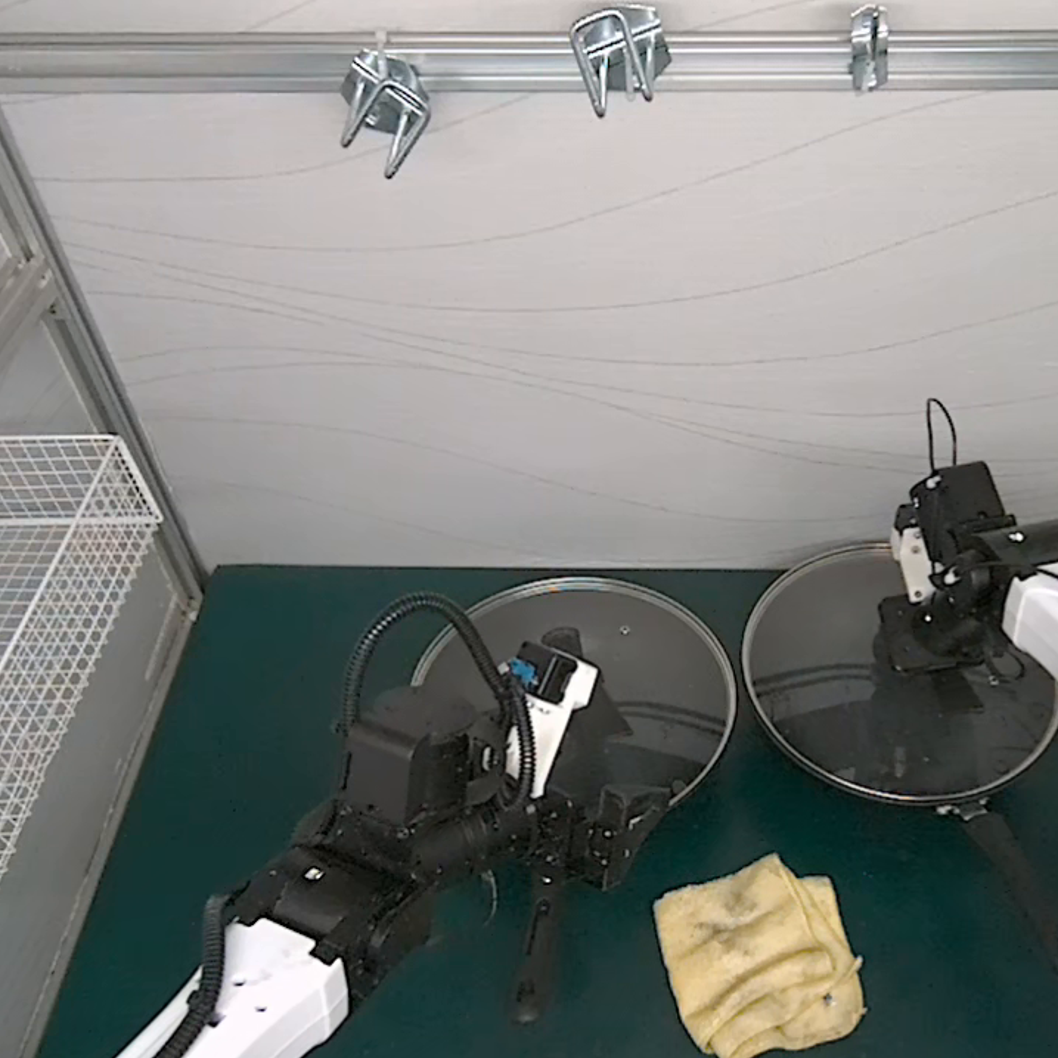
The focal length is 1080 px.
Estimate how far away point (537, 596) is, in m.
1.10
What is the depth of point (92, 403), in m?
1.04
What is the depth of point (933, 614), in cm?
85.9
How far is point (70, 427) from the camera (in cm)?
102.7
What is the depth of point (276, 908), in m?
0.56
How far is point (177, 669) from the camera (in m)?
1.18
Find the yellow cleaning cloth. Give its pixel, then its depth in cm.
(760, 959), 92.3 cm
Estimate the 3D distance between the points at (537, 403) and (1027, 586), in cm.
58.2
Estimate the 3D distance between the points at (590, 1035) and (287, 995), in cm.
42.6
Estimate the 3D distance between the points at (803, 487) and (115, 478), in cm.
72.3
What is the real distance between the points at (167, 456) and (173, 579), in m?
0.16
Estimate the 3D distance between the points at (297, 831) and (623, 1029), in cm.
40.1
